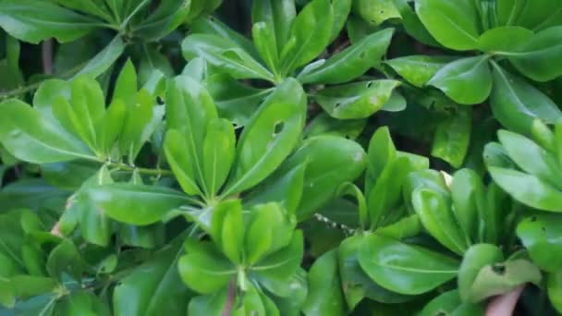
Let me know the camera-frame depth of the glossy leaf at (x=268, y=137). It's about 63.1 centimetres away.
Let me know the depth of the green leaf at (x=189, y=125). It's about 64.6 centimetres away.
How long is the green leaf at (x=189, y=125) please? About 7.3 centimetres, I think.
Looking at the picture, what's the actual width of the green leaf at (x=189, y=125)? My estimate is 3.1 centimetres.
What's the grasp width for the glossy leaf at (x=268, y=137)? I'd estimate 3.1 centimetres.
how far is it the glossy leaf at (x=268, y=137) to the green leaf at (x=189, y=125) The distance is about 5.3 centimetres.
